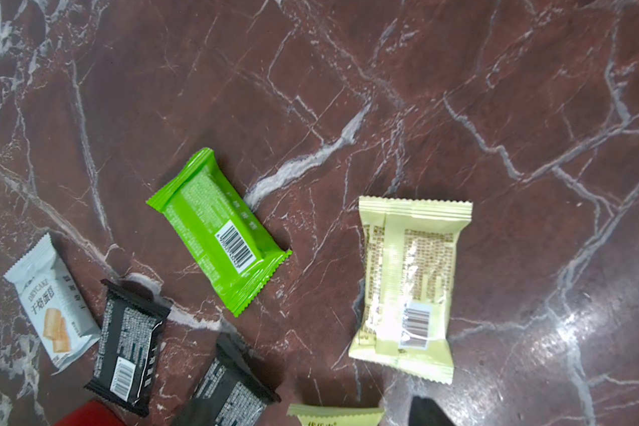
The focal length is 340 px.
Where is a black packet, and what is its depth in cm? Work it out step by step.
Position in the image: (134, 317)
Opposite edges: (113, 402), (136, 294)
Size in the image = sqrt((136 - 113)^2 + (402 - 294)^2) = 110 px
True size ≈ 8.0 cm
Depth = focal length * true size / size in the image = 340 * 8.0 / 110 = 24.7 cm
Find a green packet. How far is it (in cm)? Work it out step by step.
Position in the image: (238, 255)
Opposite edges: (177, 175), (263, 285)
Size in the image = sqrt((263 - 177)^2 + (285 - 175)^2) = 140 px
True size ≈ 8.2 cm
Depth = focal length * true size / size in the image = 340 * 8.2 / 140 = 19.9 cm
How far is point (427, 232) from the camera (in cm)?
16.9
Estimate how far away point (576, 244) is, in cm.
16.1
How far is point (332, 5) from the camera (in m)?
0.18
